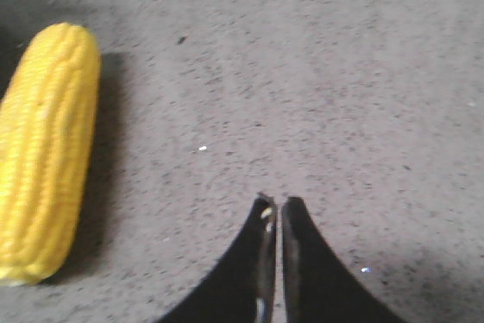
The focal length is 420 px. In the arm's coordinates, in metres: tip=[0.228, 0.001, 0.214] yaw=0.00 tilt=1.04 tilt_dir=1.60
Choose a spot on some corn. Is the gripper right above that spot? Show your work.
Corn: at (50, 99)
Spot straight below the gripper: (298, 318)
Gap right in the picture ≈ -0.122 m
Gap up in the picture ≈ 0.101 m
Picture right, in the arm's axes = (cos(yaw), sin(yaw)) = (cos(0.00), sin(0.00)) = (1.000, 0.000)
Picture up, in the arm's axes = (-sin(yaw), cos(yaw)) = (0.000, 1.000)
Move = gap right × picture right + gap up × picture up = -0.122 × (1.000, 0.000) + 0.101 × (0.000, 1.000) = (-0.122, 0.101) m
Target = tip + move = (0.228, 0.001) + (-0.122, 0.101) = (0.106, 0.102) m
Length of the move = √((-0.122)² + 0.101²) = 0.158 m
Lined up (within 0.02 m)? 0.158 ≥ 0.02, so no
